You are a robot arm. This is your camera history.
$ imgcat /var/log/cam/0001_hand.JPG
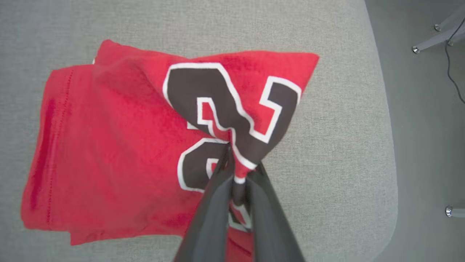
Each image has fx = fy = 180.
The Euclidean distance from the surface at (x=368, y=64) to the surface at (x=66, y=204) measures 15.9 in.
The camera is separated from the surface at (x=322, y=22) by 9.6 in.
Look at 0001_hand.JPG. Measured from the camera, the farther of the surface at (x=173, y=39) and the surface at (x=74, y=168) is the surface at (x=173, y=39).
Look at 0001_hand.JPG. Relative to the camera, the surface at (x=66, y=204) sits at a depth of 6.7 in.
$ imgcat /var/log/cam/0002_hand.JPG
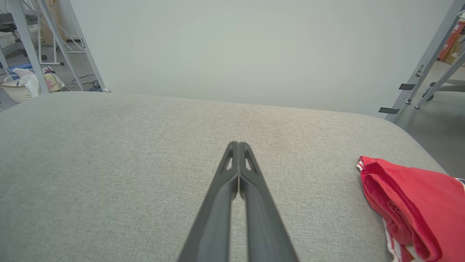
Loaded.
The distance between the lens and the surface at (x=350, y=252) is 7.9 in.
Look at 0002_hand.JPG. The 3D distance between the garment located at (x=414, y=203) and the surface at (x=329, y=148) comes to 6.1 in.
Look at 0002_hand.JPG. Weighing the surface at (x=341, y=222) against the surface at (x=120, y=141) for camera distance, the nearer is the surface at (x=341, y=222).
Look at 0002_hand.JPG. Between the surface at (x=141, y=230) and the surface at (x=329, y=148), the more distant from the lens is the surface at (x=329, y=148).
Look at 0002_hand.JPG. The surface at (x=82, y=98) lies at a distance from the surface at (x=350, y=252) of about 26.6 in.
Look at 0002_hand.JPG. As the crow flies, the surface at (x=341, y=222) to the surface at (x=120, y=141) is 15.0 in.
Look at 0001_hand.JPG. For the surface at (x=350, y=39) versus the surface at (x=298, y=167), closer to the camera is the surface at (x=298, y=167).
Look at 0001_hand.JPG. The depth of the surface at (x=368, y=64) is 9.8 in.
